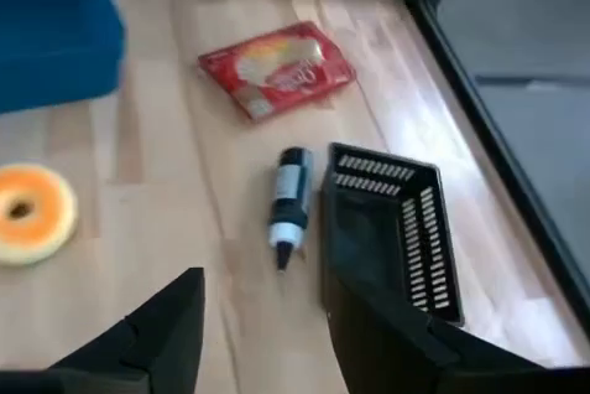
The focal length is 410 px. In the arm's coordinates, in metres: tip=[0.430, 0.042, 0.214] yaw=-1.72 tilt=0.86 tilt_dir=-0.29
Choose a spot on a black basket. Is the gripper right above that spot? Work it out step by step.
Black basket: at (386, 229)
Going straight down, the gripper lands at: (201, 385)
Error right in the image ~ 0.179 m
Error up in the image ~ 0.148 m
Image right, in the arm's axes = (cos(yaw), sin(yaw)) = (cos(-1.72), sin(-1.72)) = (-0.149, -0.989)
Image up, in the arm's axes = (-sin(yaw), cos(yaw)) = (0.989, -0.149)
Move = error right * image right + error up * image up = 0.179 * (-0.149, -0.989) + 0.148 * (0.989, -0.149) = (0.120, -0.199) m
New position = tip + move = (0.430, 0.042) + (0.120, -0.199) = (0.550, -0.157) m
Distance to move = sqrt(0.120**2 + (-0.199)**2) = 0.232 m
Lined up (within 0.02 m)? 0.232 >= 0.02, so no
